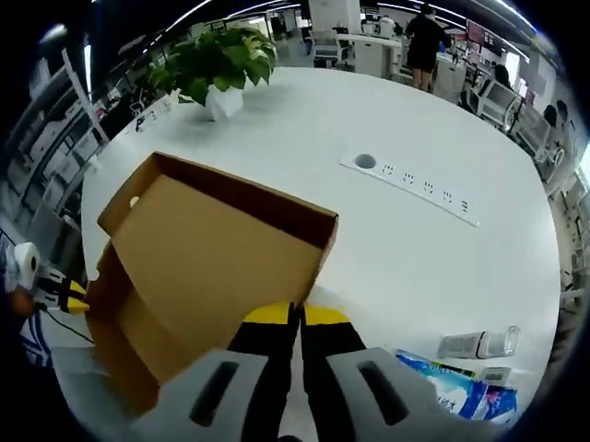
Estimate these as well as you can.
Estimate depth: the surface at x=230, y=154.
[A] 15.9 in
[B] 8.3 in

[A] 15.9 in

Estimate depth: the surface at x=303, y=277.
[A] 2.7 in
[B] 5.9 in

[B] 5.9 in

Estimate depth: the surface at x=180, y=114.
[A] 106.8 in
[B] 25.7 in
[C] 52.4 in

[B] 25.7 in

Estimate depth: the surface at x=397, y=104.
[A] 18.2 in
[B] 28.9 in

[A] 18.2 in

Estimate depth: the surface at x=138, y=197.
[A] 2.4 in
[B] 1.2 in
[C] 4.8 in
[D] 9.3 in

[D] 9.3 in

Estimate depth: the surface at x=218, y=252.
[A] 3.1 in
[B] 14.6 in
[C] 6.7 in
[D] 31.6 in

[C] 6.7 in

